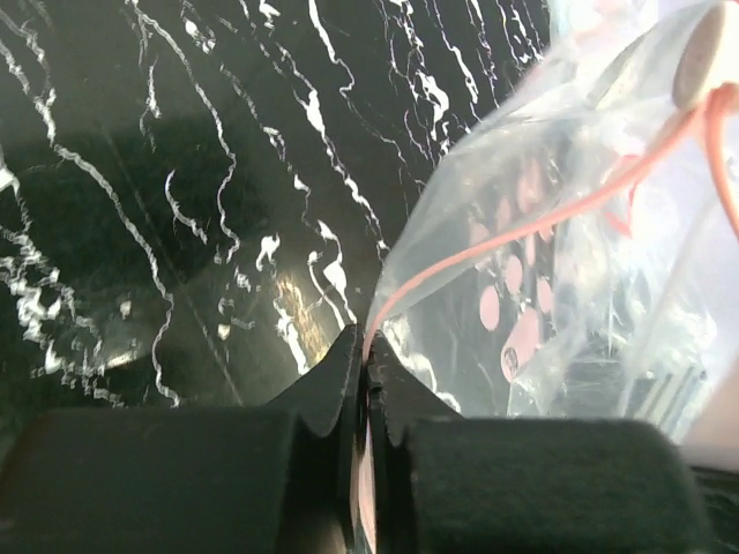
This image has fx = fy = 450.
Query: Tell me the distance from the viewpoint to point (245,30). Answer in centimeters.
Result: 27.5 cm
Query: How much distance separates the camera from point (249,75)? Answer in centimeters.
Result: 27.2 cm
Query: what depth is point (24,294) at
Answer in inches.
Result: 7.6 in
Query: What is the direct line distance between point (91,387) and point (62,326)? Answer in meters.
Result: 0.030 m
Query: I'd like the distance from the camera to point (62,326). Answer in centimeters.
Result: 19.9 cm
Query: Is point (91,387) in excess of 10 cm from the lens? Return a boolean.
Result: true
